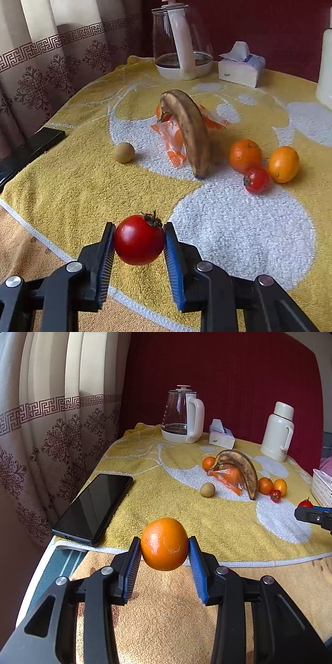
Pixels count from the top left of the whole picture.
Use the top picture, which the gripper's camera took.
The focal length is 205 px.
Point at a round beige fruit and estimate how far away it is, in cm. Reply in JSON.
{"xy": [125, 151], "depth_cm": 25.4}
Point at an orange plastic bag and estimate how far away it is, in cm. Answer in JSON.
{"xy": [171, 140], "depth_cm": 24.8}
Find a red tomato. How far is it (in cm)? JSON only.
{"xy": [138, 239], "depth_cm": 10.3}
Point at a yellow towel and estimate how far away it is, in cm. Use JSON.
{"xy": [80, 172], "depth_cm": 26.9}
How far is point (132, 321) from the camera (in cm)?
13.1
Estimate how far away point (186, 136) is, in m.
0.208
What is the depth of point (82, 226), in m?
0.203
